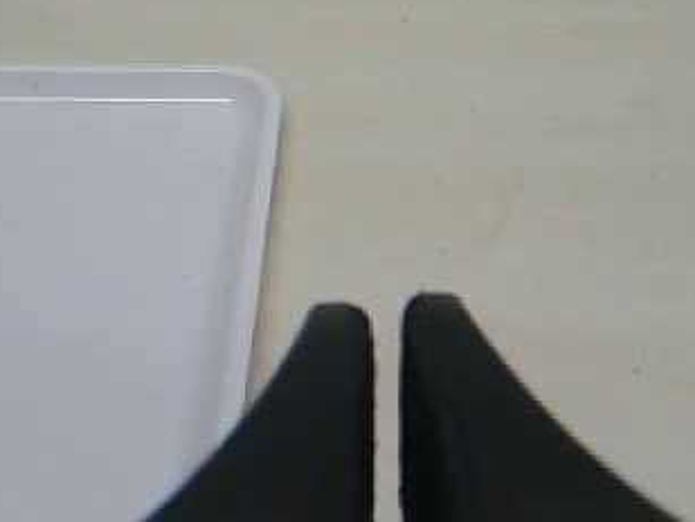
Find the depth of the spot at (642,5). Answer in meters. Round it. It's roughly 0.57 meters from the lens.
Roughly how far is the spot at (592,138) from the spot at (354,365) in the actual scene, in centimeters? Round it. Just about 40 centimeters.
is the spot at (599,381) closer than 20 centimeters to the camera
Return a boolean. False
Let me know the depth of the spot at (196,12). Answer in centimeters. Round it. I'd say 56 centimeters.
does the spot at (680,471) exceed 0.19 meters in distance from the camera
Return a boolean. True
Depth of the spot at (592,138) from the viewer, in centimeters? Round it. Looks like 48 centimeters.
